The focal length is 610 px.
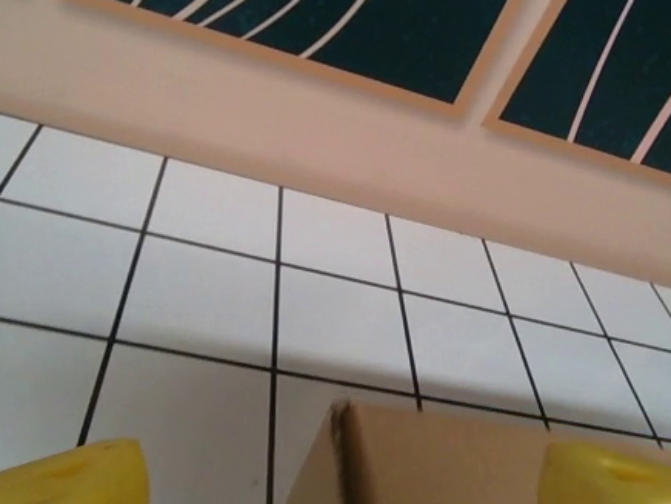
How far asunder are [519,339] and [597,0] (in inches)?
10.50

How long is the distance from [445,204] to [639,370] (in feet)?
0.720

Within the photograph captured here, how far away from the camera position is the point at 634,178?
565mm

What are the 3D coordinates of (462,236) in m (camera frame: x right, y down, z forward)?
(0.119, -0.014, 0.572)

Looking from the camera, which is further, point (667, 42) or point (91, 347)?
point (667, 42)

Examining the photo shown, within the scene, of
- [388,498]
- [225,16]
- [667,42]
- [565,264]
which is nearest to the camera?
[388,498]

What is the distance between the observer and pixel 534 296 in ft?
1.780

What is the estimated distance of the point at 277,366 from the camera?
1.271ft

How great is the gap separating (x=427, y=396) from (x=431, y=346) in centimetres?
4.8

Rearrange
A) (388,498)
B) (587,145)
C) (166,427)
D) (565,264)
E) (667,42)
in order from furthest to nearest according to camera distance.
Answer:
(565,264)
(587,145)
(667,42)
(166,427)
(388,498)

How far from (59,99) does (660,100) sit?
19.57 inches

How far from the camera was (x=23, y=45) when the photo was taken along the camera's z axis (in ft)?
1.476

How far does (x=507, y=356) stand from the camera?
470 millimetres

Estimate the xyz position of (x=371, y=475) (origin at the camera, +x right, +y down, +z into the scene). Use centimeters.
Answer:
(0.9, 5.7, 15.5)

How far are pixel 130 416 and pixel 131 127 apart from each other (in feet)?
0.859

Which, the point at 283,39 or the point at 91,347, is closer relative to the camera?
the point at 91,347

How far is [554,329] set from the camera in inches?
20.30

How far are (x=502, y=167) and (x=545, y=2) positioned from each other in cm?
14.6

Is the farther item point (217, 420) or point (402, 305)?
point (402, 305)

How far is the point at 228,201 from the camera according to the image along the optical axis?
0.492 metres

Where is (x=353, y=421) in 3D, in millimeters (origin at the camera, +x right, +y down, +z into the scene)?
(5, 47, 170)

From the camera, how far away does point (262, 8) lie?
44.5 cm

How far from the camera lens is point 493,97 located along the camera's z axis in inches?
19.81
